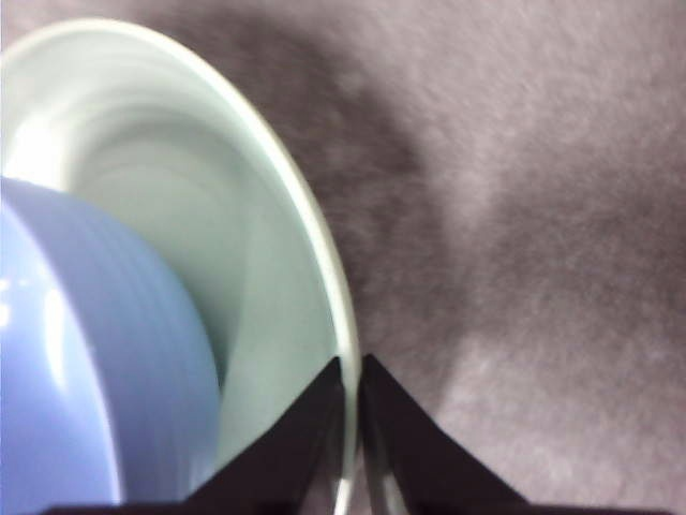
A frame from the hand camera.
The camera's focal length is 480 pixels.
Q: Pixel (185, 399) — depth?
A: approximately 10.6 cm
Q: Pixel (185, 399) from pixel (80, 405), distance?
A: approximately 8.5 cm
Q: what depth is pixel (80, 405) at
A: approximately 16.7 cm
Q: How far into the scene is pixel (294, 291), counting from the camera?
A: approximately 13.3 cm
